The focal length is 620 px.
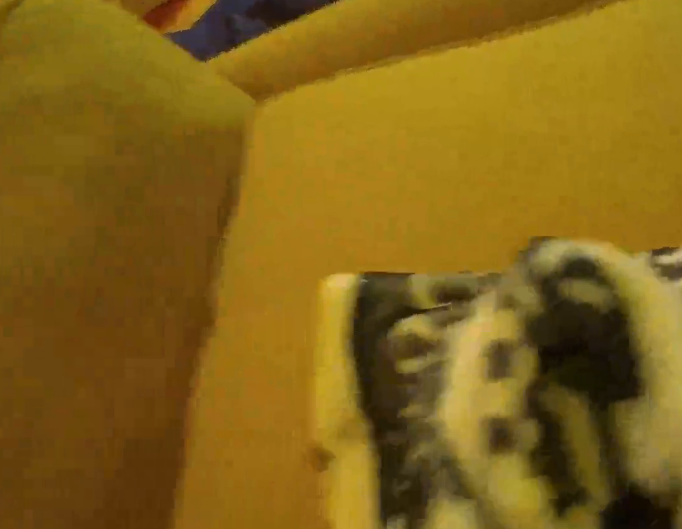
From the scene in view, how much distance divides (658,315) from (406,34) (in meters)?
0.566

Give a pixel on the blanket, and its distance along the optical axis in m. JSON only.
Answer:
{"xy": [662, 415], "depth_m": 0.161}

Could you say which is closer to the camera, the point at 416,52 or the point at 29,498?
the point at 29,498

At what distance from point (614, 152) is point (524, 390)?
311 mm

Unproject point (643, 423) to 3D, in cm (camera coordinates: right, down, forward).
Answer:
(8.7, 4.3, 16.4)

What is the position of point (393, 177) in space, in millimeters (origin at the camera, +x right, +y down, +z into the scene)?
(43, -73, 514)

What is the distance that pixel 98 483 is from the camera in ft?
1.464

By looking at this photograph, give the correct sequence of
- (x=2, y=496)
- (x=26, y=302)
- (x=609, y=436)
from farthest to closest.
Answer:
1. (x=26, y=302)
2. (x=2, y=496)
3. (x=609, y=436)

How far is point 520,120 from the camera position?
0.479m

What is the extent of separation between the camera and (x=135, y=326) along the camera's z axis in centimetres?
50.4

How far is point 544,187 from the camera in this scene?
428 millimetres

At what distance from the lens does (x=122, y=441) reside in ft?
1.524

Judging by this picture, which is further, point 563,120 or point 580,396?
point 563,120

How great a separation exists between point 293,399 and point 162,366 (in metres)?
0.127

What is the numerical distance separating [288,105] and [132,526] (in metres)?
0.432

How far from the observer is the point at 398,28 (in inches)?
26.77

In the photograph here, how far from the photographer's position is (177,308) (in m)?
0.530

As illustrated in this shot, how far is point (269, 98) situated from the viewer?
2.263ft
